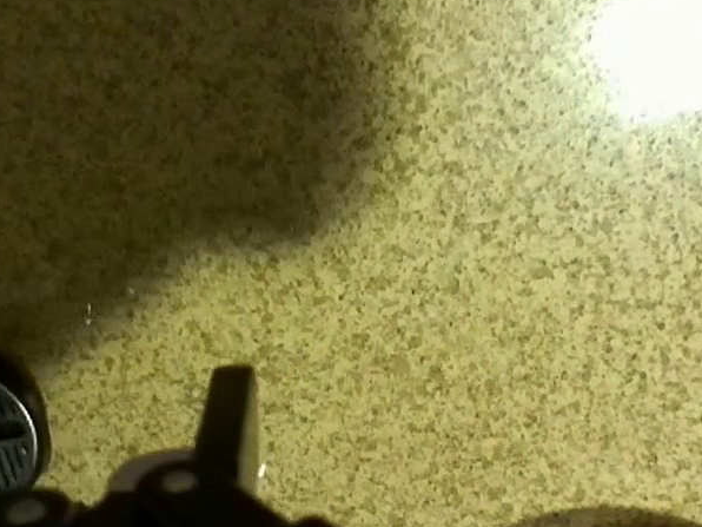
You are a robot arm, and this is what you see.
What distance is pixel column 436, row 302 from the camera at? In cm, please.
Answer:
50.9 cm
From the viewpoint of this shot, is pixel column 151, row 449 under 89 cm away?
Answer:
Yes
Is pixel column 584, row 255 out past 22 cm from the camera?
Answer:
Yes
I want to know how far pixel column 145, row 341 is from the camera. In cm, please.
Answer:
52.7 cm
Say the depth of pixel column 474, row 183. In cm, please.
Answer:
49.1 cm
